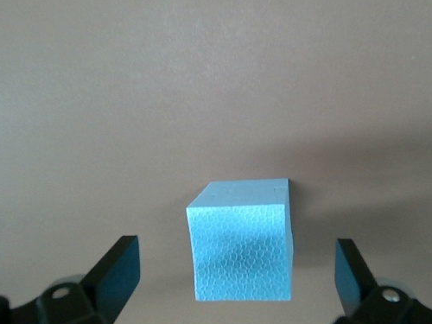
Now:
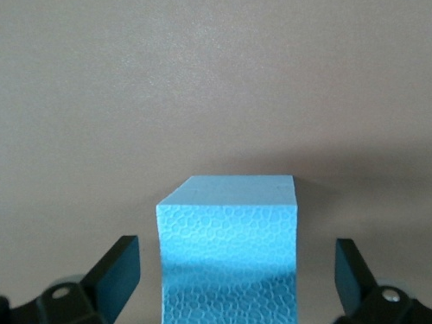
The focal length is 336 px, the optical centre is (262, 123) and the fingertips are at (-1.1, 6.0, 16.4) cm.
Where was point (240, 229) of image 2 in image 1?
[245, 222]
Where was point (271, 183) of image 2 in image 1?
[270, 186]
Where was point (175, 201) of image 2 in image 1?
[199, 204]
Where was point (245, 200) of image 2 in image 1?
[249, 201]
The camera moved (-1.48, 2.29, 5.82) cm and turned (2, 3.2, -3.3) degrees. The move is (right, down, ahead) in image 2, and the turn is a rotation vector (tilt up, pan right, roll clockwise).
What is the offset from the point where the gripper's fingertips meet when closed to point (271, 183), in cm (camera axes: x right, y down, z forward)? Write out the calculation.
In image 1: (270, 186)
Lens distortion: small
With the camera's turn undone = (270, 186) rotated by (-2, -3.2, 3.3) degrees = (247, 198)
Parallax in x = 247 - 271 = -24 px
Pixels from centre = 247 - 262 = -15 px
Depth = (focal length · move right - pixels from centre · move ahead) / parallax = (336 · (-1.48) - (-15) · 5.82) / (-24) = (-497.28 - (-87.3)) / (-24) = -409.98 / (-24) = 17.1 cm
Right of the camera = (x - centre x) · depth / focal length = (271 - 262) · 17.1 / 336 = 0.5 cm
Down from the camera = (y - centre y) · depth / focal length = (183 - 123) · 17.1 / 336 = 3.1 cm
From the fingertips = (right, down, depth) - fingertips = (0.5, 3.1, 17.1) - (-1.1, 6.0, 16.4) = (1.6, -2.9, 0.7) cm
Between the fingers? no
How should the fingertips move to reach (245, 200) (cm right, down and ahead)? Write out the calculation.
In image 1: (249, 201)
Lens distortion: small
With the camera's turn undone = (249, 201) rotated by (-2, -3.2, 3.3) degrees = (225, 212)
Parallax in x = 225 - 245 = -20 px
Pixels from centre = 225 - 262 = -37 px
Depth = (focal length · move right - pixels from centre · move ahead) / parallax = (336 · (-1.48) - (-37) · 5.82) / (-20) = (-497.28 - (-215.34)) / (-20) = -281.94 / (-20) = 14.1 cm
Right of the camera = (x - centre x) · depth / focal length = (245 - 262) · 14.1 / 336 = -0.7 cm
Down from the camera = (y - centre y) · depth / focal length = (200 - 123) · 14.1 / 336 = 3.2 cm
From the fingertips = (right, down, depth) - fingertips = (-0.7, 3.2, 14.1) - (-1.1, 6.0, 16.4) = (0.4, -2.8, -2.3) cm
Between the fingers? no
